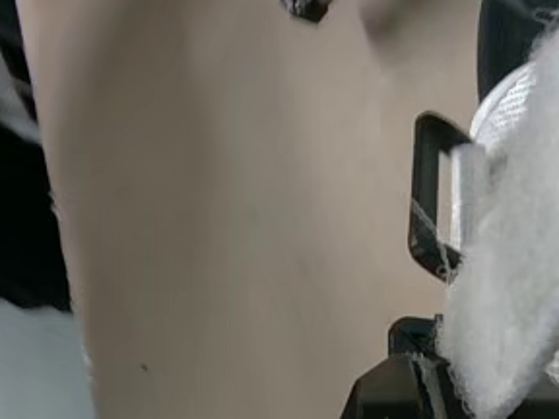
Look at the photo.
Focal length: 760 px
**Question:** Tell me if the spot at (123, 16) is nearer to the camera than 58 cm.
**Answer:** Yes

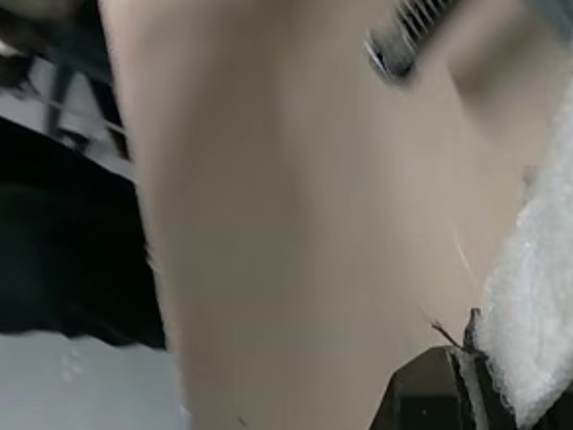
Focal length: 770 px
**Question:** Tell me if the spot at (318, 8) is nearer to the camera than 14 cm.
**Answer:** No

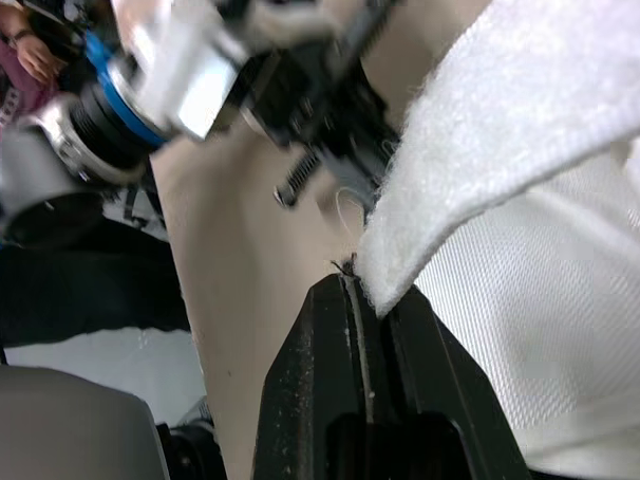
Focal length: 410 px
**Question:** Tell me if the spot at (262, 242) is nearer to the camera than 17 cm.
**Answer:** No

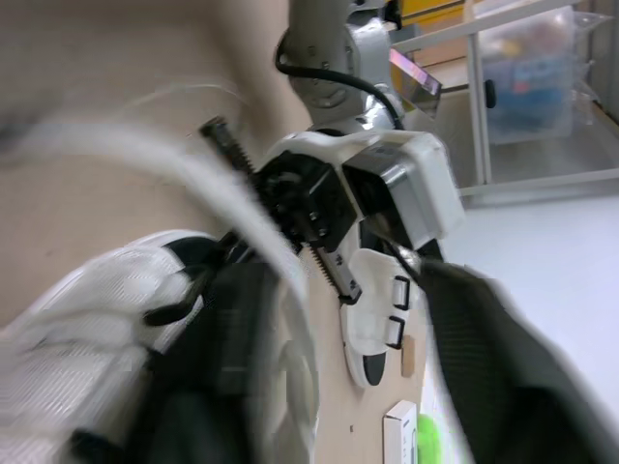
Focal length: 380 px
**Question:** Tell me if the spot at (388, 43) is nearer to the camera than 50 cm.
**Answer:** Yes

